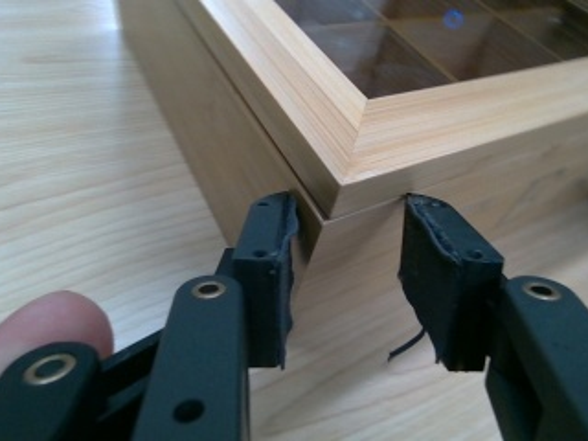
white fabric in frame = 0.
foreground pick, point <37, 210> vs point <434, 258> = Point <434, 258>.
d_depth(point <557, 90>, point <458, 355>) = 5.4cm.
pixel of the box = <471, 101>
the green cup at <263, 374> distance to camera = No green cup visible.
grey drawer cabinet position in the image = No grey drawer cabinet in this image.
